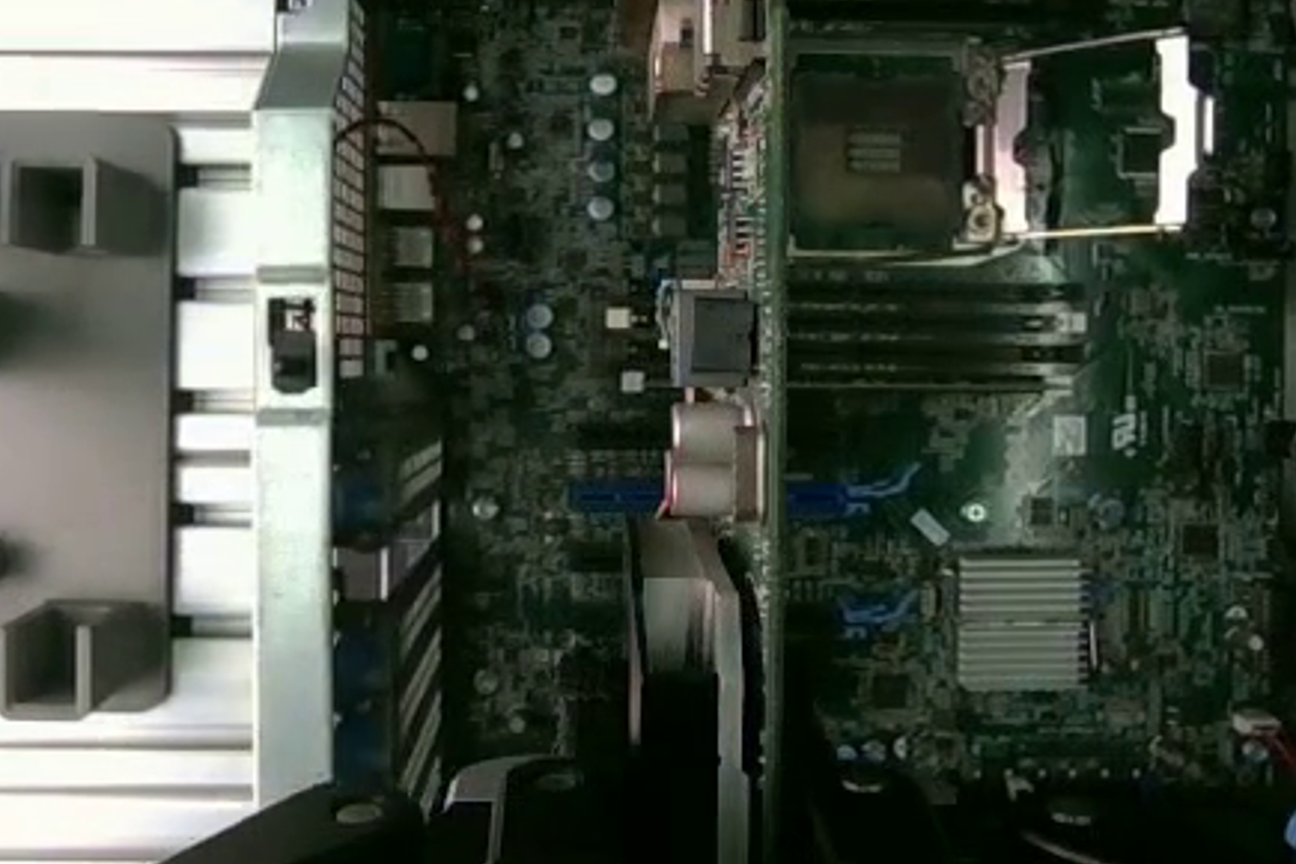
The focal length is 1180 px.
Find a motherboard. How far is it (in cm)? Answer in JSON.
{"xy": [1011, 549], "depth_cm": 39.7}
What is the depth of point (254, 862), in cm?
9.1
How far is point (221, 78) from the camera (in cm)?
41.1
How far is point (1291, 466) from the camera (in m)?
0.394
